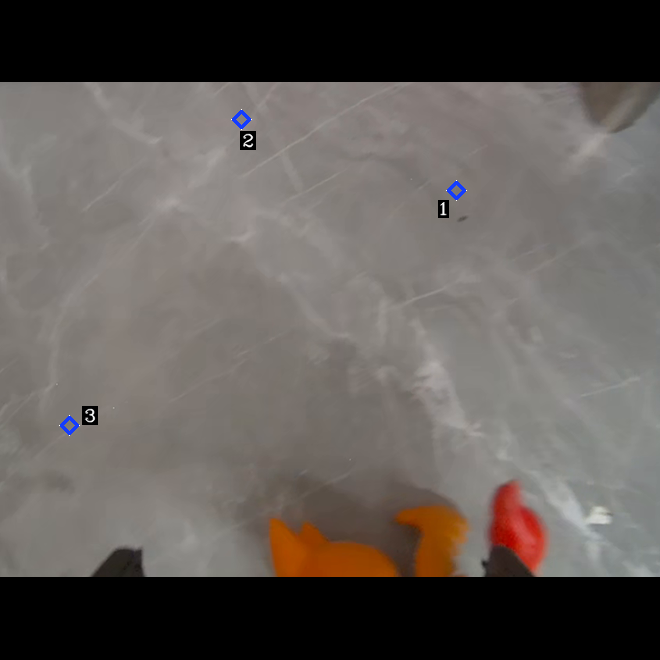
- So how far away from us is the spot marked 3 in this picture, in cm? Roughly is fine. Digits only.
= 20
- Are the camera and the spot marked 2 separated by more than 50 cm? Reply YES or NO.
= NO
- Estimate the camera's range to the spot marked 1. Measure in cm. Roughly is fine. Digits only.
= 21
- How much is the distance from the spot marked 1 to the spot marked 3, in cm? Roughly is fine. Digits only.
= 18
